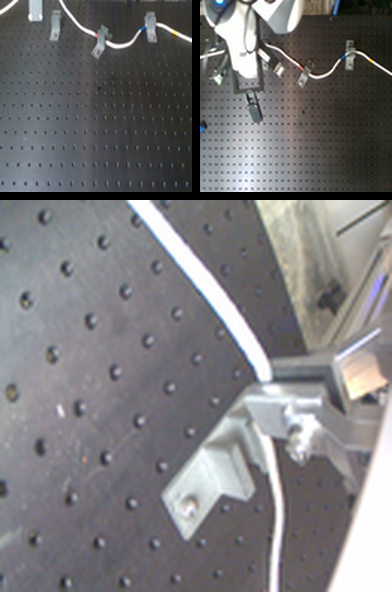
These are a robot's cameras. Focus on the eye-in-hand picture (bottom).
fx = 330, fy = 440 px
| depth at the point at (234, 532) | 22.4 cm. |
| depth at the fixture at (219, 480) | 20.9 cm. |
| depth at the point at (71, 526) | 15.7 cm. |
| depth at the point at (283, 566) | 25.9 cm. |
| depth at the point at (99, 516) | 16.6 cm. |
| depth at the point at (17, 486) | 14.1 cm. |
